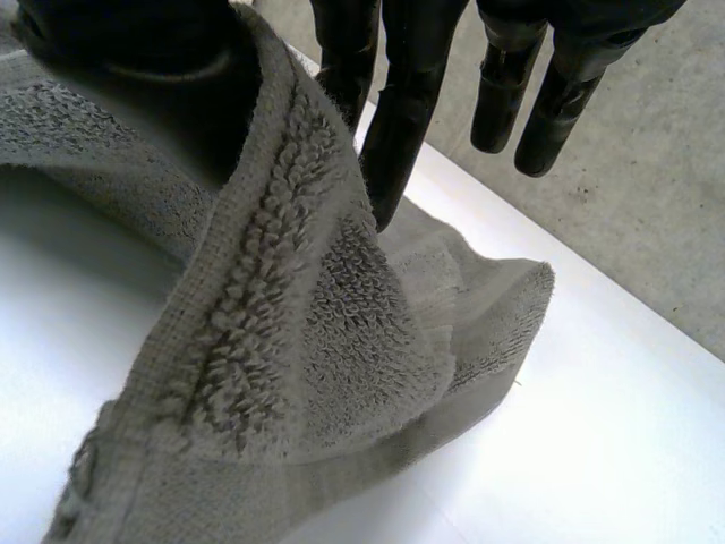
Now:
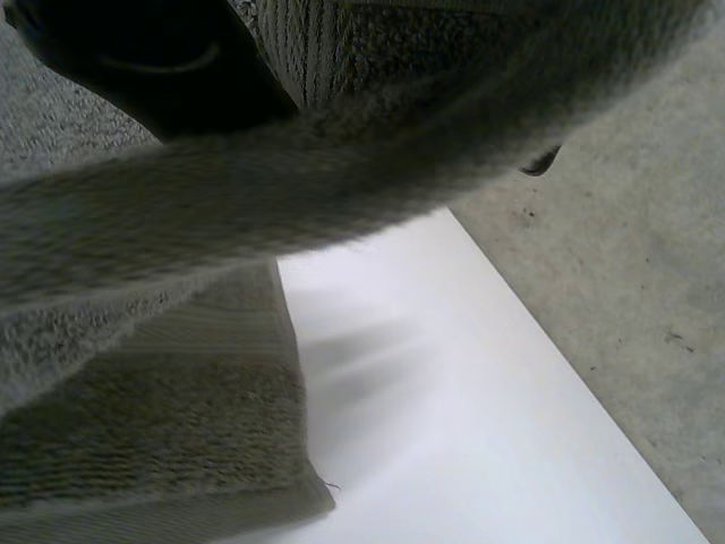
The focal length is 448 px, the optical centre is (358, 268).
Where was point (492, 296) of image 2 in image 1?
[573, 268]
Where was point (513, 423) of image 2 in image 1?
[633, 362]
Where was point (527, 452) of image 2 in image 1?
[652, 382]
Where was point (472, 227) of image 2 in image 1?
[534, 213]
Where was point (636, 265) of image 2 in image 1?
[692, 213]
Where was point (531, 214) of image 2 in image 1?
[585, 191]
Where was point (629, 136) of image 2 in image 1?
[658, 106]
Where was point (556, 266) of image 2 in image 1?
[619, 230]
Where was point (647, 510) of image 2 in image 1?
out of view
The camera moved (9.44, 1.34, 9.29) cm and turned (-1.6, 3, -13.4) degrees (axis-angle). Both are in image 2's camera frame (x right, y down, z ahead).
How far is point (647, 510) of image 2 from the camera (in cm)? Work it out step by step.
Same point in image 1: out of view, so can't triangulate
Estimated depth ~ 41.3 cm
